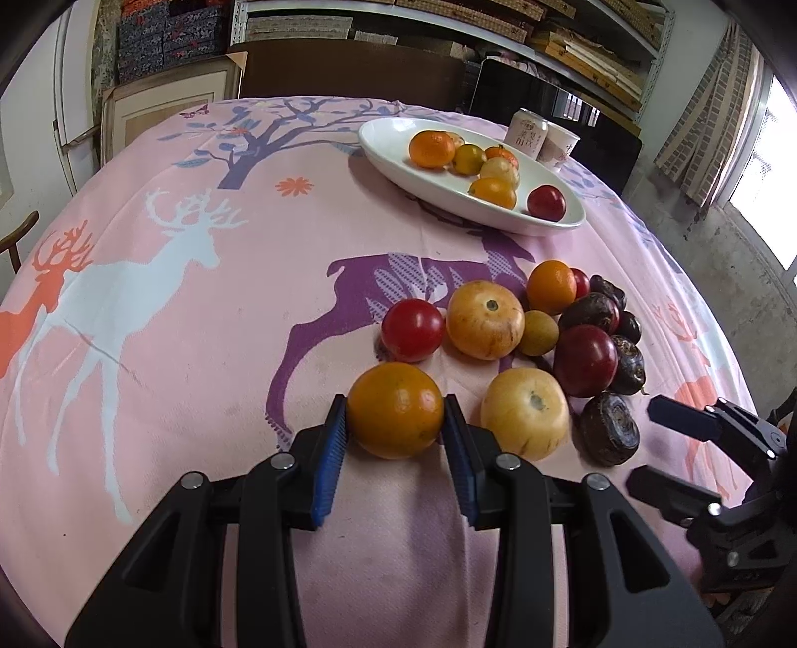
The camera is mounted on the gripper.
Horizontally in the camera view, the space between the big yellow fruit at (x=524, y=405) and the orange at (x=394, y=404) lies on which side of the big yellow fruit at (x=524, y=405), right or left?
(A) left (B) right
A
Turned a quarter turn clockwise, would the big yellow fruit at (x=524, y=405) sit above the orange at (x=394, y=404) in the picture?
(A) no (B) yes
A
